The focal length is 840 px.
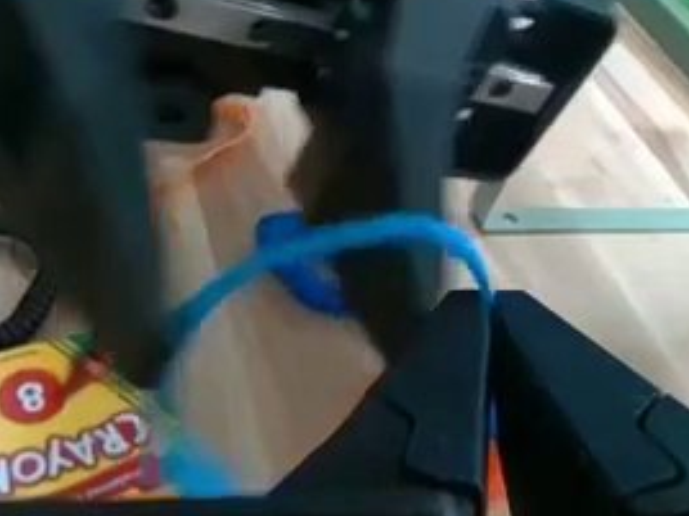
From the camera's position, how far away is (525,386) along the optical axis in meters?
0.08

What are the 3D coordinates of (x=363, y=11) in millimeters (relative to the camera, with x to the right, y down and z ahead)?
(4, -52, 169)

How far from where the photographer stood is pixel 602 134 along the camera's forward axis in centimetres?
46.5

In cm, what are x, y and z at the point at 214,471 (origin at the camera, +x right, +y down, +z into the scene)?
(-3.8, 6.3, 26.1)

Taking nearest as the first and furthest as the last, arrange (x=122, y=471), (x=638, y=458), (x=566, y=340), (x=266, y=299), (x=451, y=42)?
(x=638, y=458) → (x=566, y=340) → (x=451, y=42) → (x=122, y=471) → (x=266, y=299)

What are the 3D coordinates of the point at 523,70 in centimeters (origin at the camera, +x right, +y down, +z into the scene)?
(4.4, -4.6, 19.7)

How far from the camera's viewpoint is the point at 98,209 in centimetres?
11.0

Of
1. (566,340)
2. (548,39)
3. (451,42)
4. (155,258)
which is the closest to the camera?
(566,340)

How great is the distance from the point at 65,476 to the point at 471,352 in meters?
0.18

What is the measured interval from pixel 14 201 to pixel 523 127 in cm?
12.5

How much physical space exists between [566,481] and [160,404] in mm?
208

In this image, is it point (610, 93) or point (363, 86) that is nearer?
point (363, 86)

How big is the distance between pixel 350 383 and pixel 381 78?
0.17 metres

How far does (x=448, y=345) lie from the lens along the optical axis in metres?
0.09

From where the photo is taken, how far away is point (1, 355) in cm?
25.6

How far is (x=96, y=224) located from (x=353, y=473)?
62 mm

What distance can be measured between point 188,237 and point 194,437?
8.6cm

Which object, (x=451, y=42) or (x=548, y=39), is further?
(x=548, y=39)

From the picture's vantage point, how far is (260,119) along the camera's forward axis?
0.38m

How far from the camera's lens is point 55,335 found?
0.900 feet

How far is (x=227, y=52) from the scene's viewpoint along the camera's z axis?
17.1 centimetres

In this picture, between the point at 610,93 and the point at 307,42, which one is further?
the point at 610,93

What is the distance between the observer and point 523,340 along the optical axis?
8.7cm
